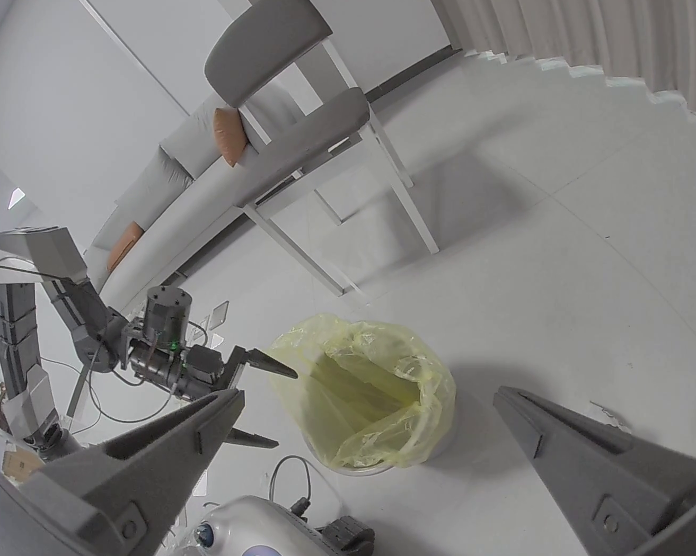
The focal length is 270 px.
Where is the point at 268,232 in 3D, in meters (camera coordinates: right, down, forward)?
(-0.207, -0.117, 0.692)

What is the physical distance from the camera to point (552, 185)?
62.3cm

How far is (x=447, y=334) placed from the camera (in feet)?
1.984

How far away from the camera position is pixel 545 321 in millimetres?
480

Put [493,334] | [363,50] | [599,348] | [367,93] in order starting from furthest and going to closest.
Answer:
1. [367,93]
2. [363,50]
3. [493,334]
4. [599,348]

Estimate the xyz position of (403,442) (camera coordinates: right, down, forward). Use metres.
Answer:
(0.067, 0.211, 0.317)

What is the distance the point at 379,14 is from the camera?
1.443 m

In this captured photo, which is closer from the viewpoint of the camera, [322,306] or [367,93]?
[322,306]

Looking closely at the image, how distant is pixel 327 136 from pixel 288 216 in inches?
40.78

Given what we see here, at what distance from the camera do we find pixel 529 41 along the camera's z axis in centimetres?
94.7

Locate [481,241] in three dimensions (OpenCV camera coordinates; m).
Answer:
(0.359, -0.096, 0.682)

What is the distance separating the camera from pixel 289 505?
0.567 metres

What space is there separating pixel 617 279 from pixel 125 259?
289.8cm

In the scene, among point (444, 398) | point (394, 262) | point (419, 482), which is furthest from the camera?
point (394, 262)

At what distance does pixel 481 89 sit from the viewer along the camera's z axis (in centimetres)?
114.3

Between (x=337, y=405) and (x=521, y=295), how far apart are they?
1.480 ft

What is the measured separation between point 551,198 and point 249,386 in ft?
3.612

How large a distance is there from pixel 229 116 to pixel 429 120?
1014 millimetres

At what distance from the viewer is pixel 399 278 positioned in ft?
2.571

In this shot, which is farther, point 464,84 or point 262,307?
point 464,84

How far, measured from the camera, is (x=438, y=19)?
4.840 feet

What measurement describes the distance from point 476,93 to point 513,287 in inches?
46.21

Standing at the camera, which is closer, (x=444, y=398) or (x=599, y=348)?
(x=444, y=398)
